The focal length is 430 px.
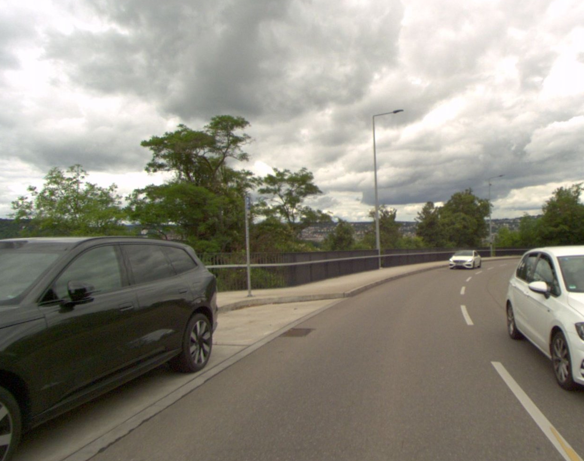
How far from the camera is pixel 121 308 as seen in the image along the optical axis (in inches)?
181

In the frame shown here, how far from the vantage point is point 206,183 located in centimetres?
2592

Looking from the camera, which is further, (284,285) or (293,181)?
(293,181)

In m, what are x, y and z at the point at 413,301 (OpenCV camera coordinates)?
(3.80, 2.20, 12.66)

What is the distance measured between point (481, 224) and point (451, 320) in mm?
50320

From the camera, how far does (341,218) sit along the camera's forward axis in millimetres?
30173

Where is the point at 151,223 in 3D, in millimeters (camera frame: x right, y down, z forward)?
(-5966, -251, 21065)

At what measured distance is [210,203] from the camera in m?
20.9

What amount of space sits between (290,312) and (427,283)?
9350 mm

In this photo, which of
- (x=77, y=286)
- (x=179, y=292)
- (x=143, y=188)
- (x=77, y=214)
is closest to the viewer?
(x=77, y=286)

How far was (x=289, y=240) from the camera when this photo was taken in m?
25.6

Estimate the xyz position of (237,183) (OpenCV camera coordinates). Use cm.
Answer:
(-303, -292, 2847)

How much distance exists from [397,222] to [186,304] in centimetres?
3644

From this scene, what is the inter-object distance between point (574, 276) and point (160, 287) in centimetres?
622

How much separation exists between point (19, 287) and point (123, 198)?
1667 cm

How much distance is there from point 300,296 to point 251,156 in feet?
36.9

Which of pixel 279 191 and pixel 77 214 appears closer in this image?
pixel 77 214

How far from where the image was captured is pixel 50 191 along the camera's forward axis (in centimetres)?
2089

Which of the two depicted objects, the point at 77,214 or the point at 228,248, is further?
the point at 228,248

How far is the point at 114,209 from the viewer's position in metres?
21.9

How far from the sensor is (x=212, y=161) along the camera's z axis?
26.3 m

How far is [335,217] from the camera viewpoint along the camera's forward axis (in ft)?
99.0

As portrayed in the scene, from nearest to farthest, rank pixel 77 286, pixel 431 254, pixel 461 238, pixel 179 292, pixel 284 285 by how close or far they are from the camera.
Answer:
pixel 77 286, pixel 179 292, pixel 284 285, pixel 431 254, pixel 461 238
